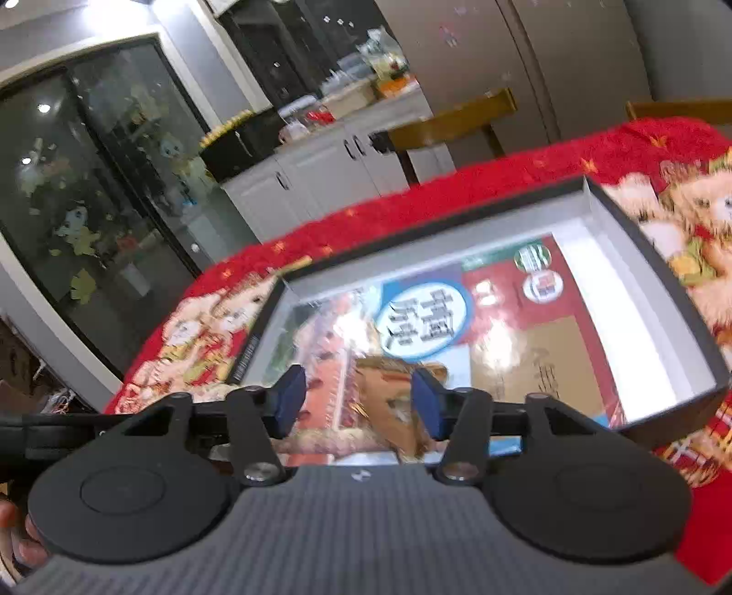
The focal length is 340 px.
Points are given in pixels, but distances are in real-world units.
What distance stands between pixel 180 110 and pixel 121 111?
48.2 cm

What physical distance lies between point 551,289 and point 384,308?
13.5 cm

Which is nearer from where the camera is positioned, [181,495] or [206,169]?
[181,495]

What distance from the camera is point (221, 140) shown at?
67.53 inches

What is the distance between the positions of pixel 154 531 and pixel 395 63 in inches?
72.68

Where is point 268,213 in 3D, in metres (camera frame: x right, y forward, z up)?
(-0.566, 1.994, 0.469)

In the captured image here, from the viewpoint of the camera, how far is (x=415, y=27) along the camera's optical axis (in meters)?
0.900

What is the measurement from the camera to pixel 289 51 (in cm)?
172.9

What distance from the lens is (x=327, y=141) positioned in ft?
5.321

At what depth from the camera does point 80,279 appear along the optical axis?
3.844 ft

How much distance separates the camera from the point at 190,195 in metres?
1.879

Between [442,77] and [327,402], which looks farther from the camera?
[442,77]

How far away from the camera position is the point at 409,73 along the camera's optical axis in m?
1.431

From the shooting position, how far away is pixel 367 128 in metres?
1.539

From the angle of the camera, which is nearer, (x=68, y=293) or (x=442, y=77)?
(x=442, y=77)

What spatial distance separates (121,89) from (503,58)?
6.705ft

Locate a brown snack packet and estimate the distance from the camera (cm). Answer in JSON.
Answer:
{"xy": [389, 408], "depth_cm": 16.9}

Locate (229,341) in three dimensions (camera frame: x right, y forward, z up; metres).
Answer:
(-0.158, 0.385, -0.060)
